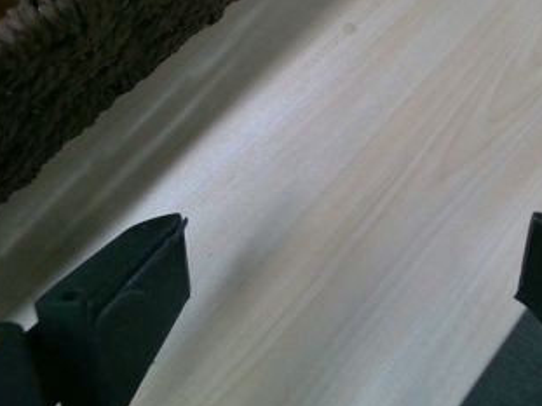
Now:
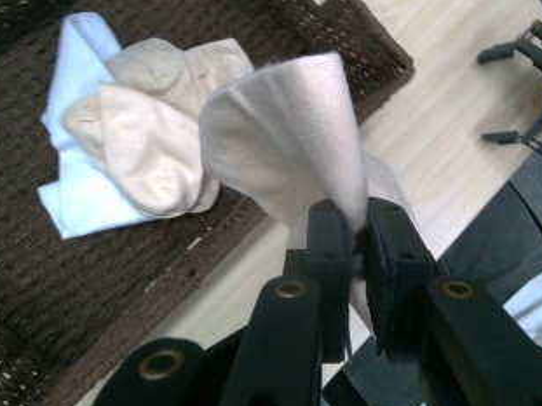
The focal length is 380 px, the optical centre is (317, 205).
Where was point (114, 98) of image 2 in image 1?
out of view
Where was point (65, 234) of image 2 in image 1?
out of view
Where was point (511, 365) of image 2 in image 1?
on the gripper
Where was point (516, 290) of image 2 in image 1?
out of view
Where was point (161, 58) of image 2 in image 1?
out of view
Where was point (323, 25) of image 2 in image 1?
out of view
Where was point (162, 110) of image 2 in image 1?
out of view
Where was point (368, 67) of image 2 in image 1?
out of view
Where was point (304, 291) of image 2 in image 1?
on the gripper
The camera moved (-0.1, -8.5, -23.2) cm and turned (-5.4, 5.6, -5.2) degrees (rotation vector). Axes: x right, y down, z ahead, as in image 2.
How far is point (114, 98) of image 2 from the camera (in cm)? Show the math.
Match in image 1: out of view, so can't triangulate
Estimated depth ≈ 29.8 cm
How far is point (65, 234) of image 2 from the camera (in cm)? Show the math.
Match in image 1: out of view, so can't triangulate
Estimated depth ≈ 31.9 cm
